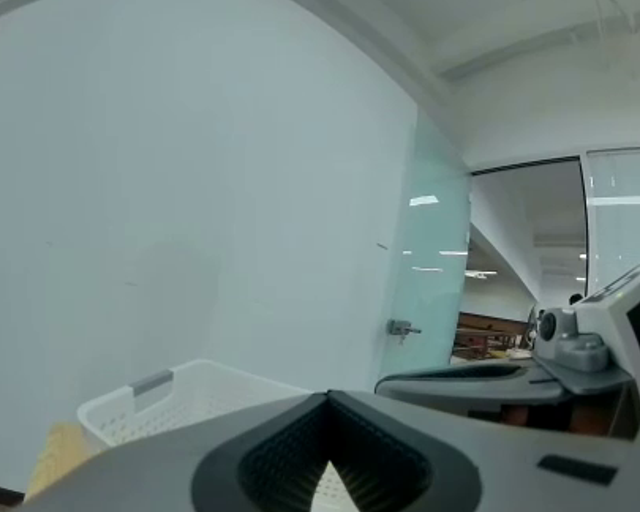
> What depth does the camera see the basket near (x=161, y=402) at? Round it.
Roughly 30 cm from the viewpoint.
> Has the spot at (x=432, y=288) got more than 200 cm of space between it and the camera? (yes/no)
no
> Can you tell how far the spot at (x=332, y=198) is from the camera? Round it.
110 cm or so.
